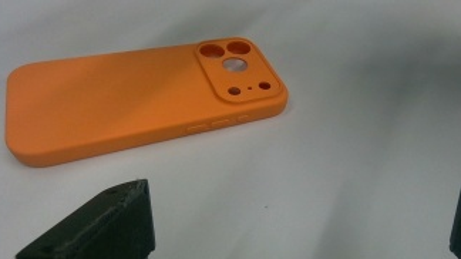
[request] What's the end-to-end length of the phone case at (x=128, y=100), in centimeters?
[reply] About 15.0 cm
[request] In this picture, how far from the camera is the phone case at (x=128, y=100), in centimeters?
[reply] About 17.3 cm
